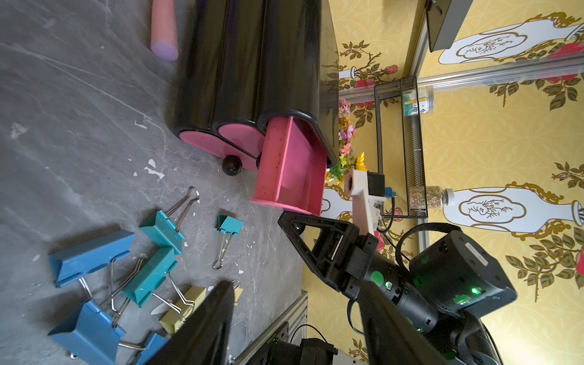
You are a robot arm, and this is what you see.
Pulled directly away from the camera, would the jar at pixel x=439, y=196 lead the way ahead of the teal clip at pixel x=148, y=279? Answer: yes
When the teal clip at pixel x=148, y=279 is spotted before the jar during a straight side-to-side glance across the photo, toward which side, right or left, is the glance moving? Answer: right
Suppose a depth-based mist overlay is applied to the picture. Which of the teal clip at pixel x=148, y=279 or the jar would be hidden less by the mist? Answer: the teal clip
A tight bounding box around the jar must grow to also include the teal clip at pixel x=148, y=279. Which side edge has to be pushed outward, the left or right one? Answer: left
